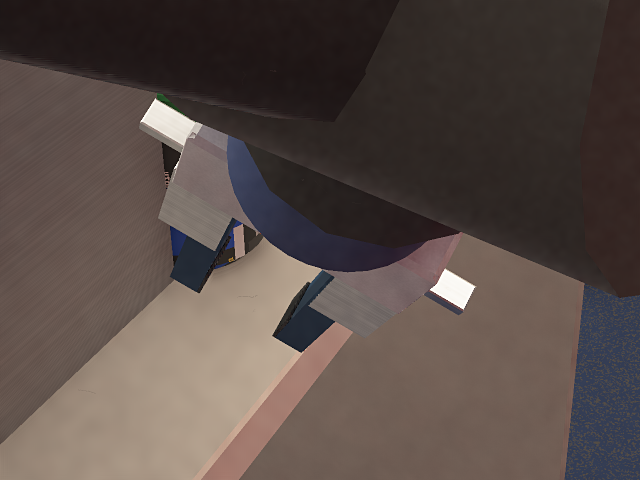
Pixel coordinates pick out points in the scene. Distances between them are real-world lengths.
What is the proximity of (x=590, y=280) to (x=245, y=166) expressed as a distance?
12.5 cm

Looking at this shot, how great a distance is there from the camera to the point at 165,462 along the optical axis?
0.570 m

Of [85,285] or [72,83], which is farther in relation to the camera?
[85,285]

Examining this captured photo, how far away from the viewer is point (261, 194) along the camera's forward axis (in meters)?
0.321

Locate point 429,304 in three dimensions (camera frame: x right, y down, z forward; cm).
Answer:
(9.8, 5.7, 120.4)

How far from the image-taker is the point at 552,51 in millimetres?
186

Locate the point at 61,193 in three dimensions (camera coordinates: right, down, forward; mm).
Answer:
(-110, -20, 577)

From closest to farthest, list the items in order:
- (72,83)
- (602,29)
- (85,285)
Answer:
(602,29) → (72,83) → (85,285)

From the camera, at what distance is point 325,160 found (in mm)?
240

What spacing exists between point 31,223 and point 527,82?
402mm

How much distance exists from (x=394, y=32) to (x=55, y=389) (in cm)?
43.8

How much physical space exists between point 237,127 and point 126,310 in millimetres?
405

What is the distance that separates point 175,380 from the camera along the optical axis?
0.616 meters

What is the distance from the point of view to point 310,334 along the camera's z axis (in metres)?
0.481

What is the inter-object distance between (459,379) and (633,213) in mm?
1034

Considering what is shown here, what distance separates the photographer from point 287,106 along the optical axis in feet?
0.714

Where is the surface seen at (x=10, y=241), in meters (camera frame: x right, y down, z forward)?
(-0.127, 0.001, 0.553)

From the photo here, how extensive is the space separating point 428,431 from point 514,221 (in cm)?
109.3

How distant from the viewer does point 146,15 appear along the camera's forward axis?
192mm

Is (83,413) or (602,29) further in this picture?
(83,413)

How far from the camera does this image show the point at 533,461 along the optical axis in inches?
48.90

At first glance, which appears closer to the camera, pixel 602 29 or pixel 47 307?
pixel 602 29

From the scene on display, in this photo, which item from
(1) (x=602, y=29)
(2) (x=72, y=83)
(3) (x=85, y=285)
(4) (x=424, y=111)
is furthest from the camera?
(3) (x=85, y=285)
